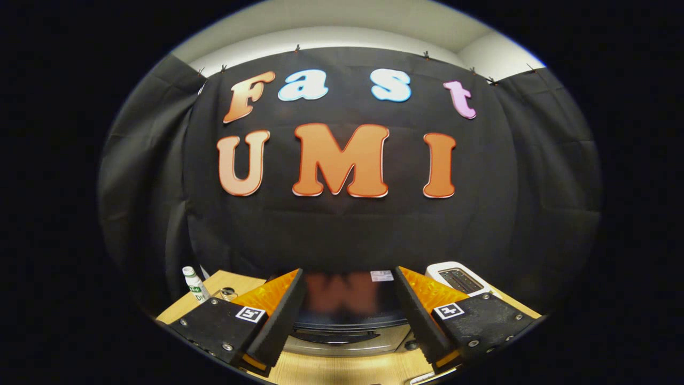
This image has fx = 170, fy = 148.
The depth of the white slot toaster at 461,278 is 333 millimetres.
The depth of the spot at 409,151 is 629 millimetres.
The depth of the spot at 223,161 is 645 millimetres.
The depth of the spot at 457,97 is 611 millimetres.
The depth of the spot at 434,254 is 658 millimetres.
